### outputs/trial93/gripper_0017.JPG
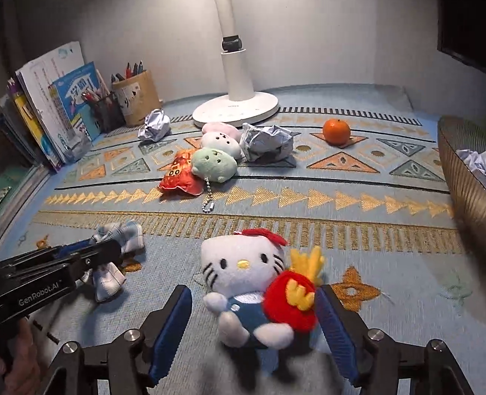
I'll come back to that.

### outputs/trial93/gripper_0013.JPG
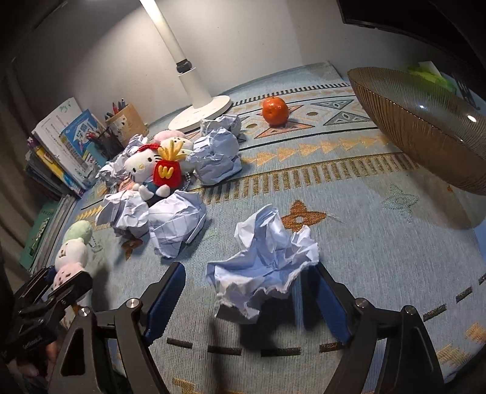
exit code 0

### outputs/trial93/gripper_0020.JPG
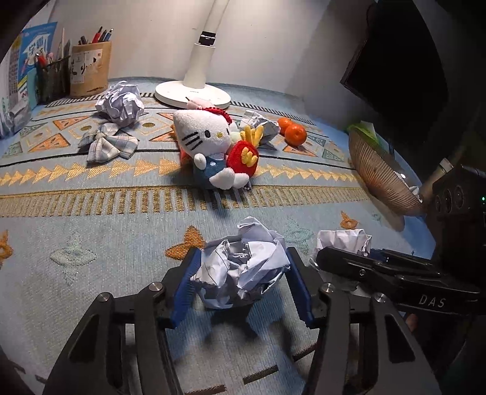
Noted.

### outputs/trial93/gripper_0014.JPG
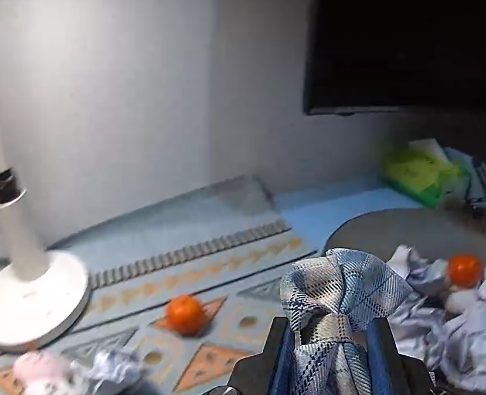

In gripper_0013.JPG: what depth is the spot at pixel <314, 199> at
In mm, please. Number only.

162

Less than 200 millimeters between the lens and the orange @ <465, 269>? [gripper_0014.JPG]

no

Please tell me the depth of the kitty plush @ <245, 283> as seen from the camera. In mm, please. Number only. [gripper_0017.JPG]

127

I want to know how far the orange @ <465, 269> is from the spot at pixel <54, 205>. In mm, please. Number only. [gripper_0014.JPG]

506

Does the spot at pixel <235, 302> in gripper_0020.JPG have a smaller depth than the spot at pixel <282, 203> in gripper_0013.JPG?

yes

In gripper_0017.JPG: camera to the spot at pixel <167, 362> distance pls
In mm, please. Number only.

65

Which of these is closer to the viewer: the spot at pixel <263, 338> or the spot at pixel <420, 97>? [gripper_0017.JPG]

spot at pixel <263, 338>

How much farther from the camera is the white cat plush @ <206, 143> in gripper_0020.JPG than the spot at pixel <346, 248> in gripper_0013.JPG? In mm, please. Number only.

27

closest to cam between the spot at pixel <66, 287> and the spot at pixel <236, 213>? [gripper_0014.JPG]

spot at pixel <66, 287>

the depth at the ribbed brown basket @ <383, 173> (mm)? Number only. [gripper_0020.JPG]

251

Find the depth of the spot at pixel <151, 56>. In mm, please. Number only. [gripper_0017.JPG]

452

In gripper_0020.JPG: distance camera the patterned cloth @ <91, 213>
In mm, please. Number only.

120

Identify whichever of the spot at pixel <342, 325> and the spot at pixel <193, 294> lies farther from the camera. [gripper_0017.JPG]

spot at pixel <193, 294>

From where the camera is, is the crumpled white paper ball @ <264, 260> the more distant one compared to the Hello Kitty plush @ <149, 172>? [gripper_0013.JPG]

no

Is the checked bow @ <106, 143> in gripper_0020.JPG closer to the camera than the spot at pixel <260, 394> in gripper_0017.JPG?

no

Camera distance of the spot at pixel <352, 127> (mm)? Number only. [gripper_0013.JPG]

208

